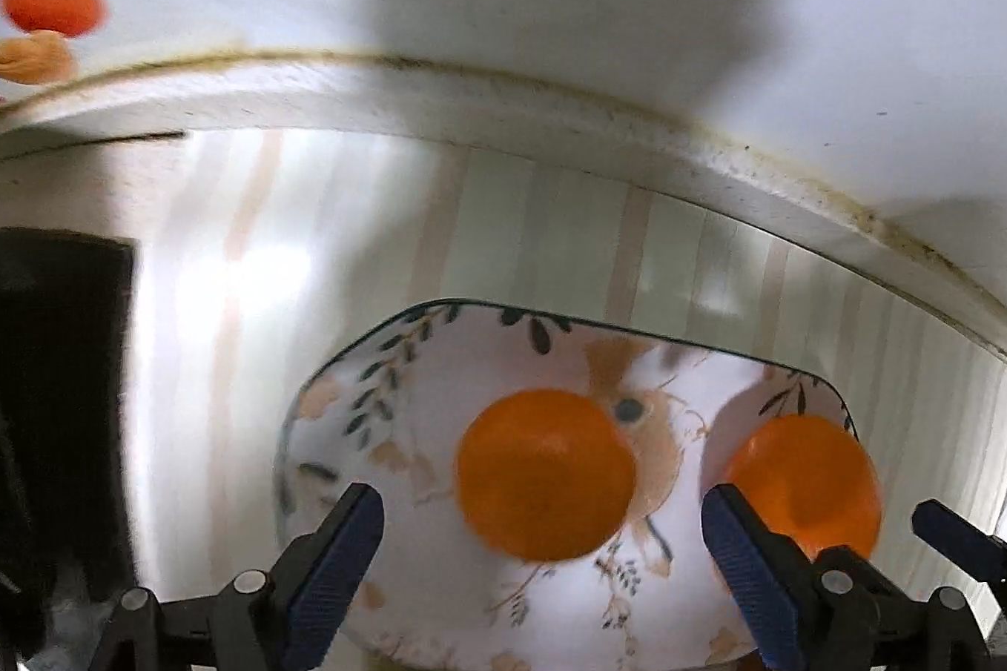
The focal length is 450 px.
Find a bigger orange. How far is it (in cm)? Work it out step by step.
Position in the image: (543, 465)
Edge pixels: (455, 475), (635, 475)
Size in the image = 635 - 455 = 180 px
Actual size ~ 5.9 cm
Depth = focal length * actual size / size in the image = 450 * 5.9 / 180 = 14.8 cm
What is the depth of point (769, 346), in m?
0.208
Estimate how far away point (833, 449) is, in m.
0.146
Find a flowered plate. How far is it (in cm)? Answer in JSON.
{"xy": [382, 419], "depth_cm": 17.0}
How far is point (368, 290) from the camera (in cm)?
17.4
